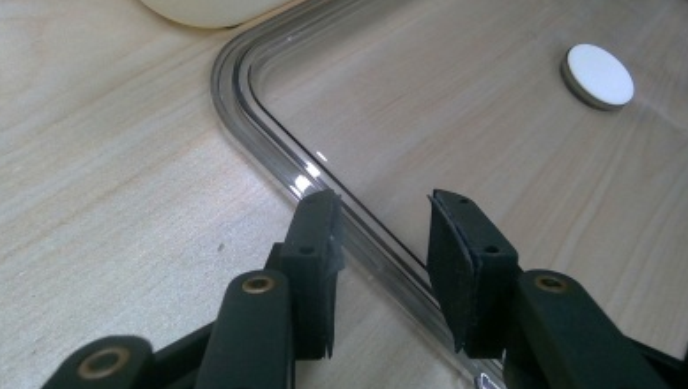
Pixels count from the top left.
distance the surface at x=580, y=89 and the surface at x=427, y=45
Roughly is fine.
Approx. 0.07m.
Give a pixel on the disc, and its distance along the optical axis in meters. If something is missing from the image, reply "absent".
x=598, y=75, 0.18m
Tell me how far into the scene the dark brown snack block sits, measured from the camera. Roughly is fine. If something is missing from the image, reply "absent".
absent
